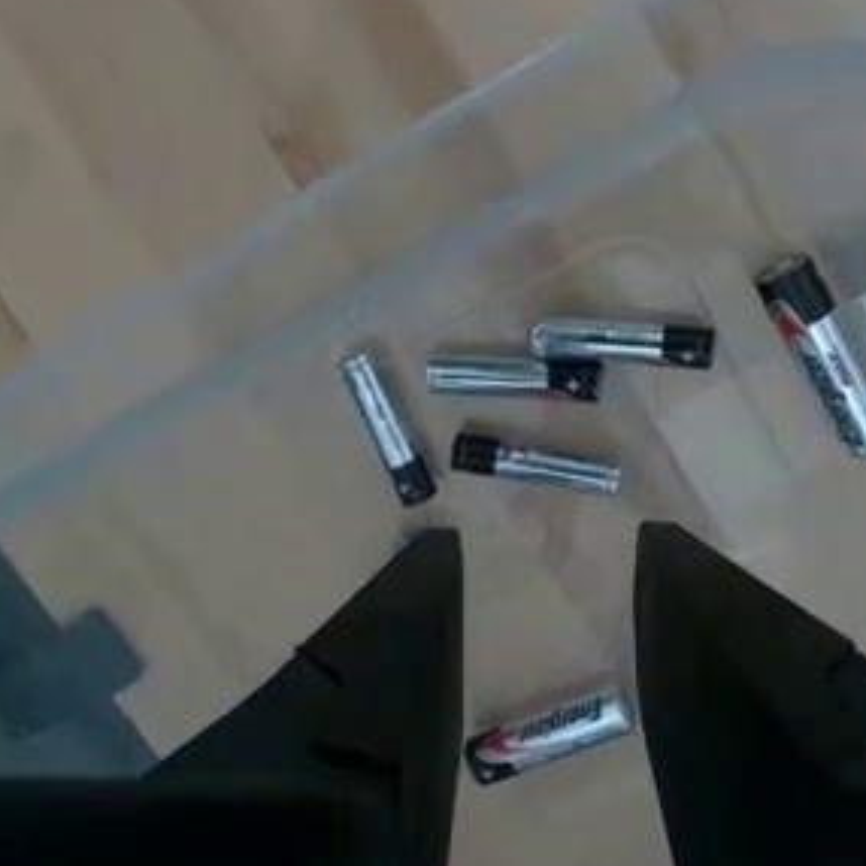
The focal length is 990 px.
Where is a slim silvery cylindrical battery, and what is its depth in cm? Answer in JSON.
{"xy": [398, 449], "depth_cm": 26.0}
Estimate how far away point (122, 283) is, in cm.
26.7
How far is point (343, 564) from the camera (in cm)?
28.0
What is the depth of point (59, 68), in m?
0.25
